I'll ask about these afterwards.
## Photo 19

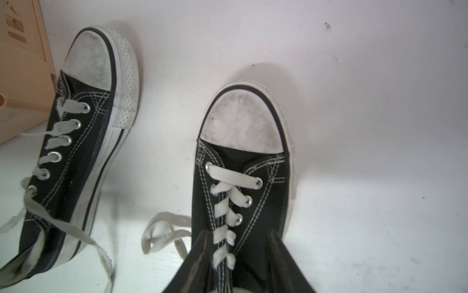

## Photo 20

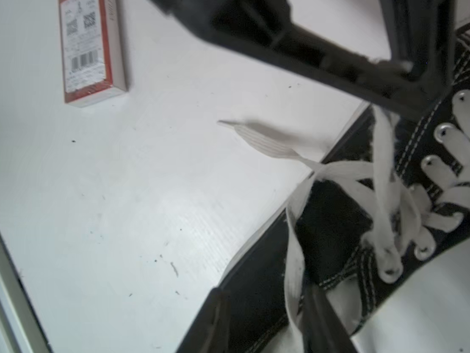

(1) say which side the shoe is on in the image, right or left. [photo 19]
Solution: left
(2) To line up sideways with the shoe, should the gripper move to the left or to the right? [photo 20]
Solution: right
